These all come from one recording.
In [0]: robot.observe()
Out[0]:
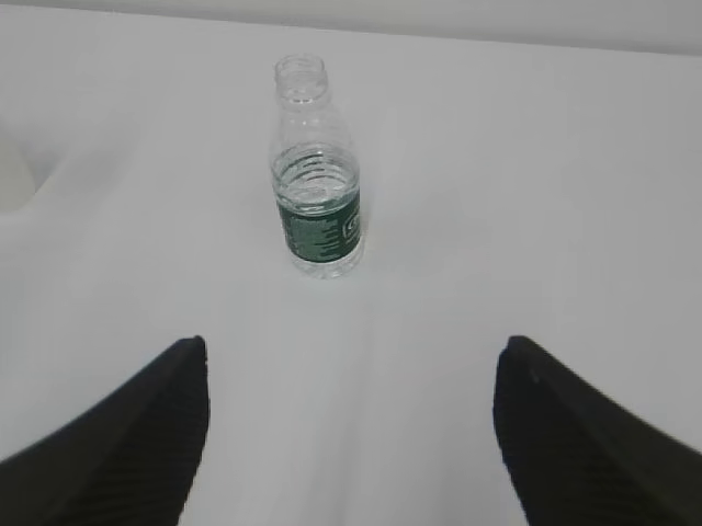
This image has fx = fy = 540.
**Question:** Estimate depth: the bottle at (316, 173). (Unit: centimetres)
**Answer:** approximately 34.6 cm

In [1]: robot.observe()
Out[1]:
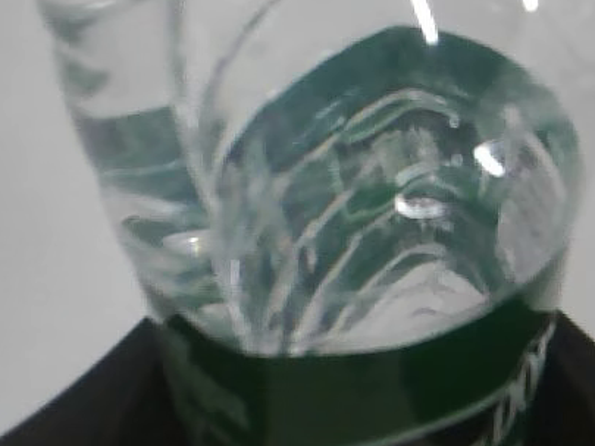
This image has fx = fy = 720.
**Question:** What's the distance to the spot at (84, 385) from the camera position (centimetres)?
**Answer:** approximately 9.2 cm

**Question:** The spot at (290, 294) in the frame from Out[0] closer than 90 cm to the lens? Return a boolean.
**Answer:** true

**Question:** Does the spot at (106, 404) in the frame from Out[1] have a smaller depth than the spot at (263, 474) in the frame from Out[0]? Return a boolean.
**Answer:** true

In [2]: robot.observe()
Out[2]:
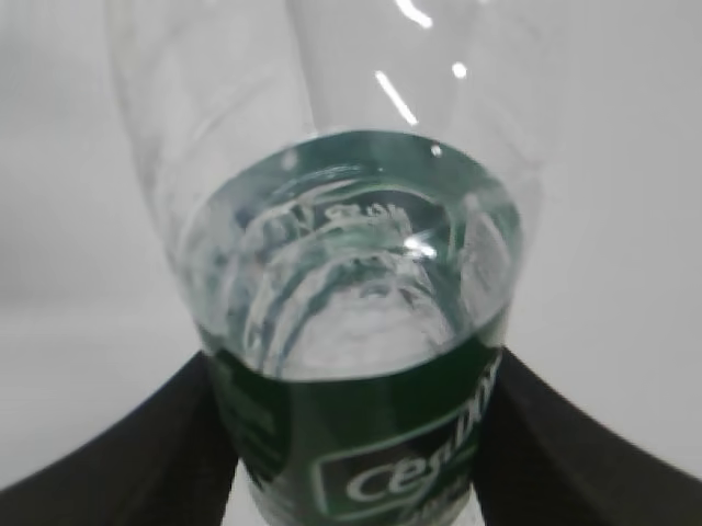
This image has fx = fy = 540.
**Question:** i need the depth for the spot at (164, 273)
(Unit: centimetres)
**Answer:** approximately 33.3 cm

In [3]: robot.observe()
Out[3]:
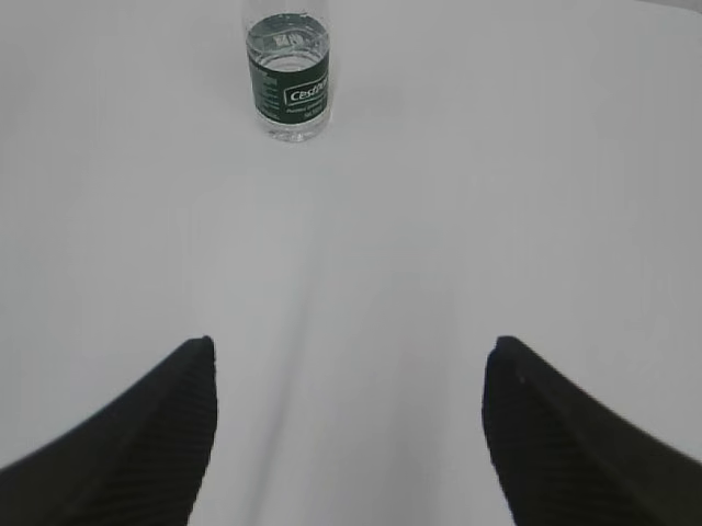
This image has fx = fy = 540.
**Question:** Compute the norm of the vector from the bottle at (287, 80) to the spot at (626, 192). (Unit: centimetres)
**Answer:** approximately 28.4 cm

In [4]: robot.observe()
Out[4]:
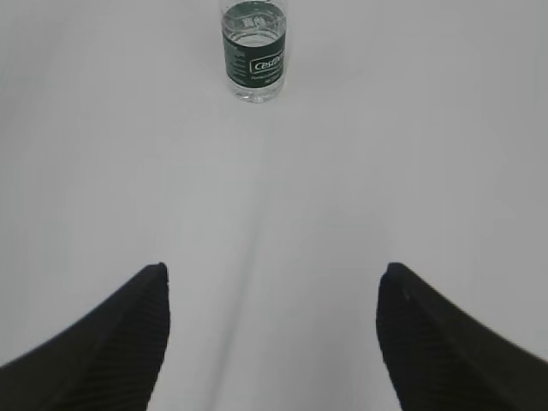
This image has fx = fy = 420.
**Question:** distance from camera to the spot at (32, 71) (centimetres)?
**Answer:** approximately 45.4 cm

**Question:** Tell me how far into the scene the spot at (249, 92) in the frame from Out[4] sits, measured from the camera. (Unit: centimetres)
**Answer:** approximately 43.4 cm

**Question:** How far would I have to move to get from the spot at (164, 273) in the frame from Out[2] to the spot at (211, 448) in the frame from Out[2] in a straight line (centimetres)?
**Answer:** approximately 26.0 cm

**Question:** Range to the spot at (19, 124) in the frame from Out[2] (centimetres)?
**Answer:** approximately 29.8 cm

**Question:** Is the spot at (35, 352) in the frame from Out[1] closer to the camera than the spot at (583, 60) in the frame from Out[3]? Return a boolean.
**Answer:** true

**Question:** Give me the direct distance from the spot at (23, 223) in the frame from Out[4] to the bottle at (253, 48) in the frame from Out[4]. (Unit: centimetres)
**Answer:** approximately 25.6 cm

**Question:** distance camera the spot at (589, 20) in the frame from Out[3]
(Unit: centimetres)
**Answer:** approximately 54.7 cm

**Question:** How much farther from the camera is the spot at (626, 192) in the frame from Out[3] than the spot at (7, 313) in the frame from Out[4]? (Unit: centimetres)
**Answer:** 10.7 cm

